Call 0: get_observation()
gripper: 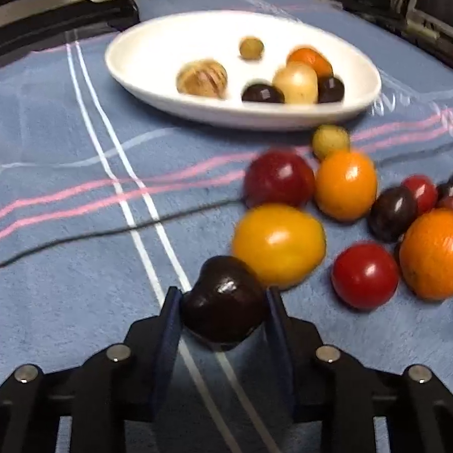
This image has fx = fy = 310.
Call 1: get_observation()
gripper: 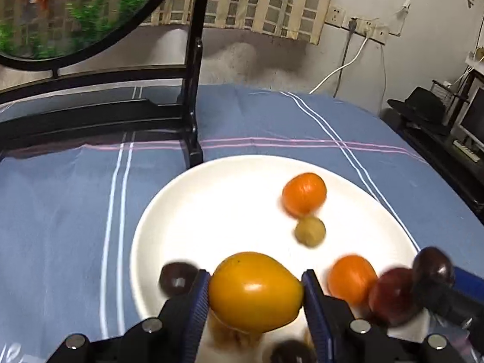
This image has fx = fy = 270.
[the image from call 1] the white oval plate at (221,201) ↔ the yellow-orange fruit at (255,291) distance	16.3 centimeters
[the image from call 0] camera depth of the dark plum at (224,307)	10.5 centimeters
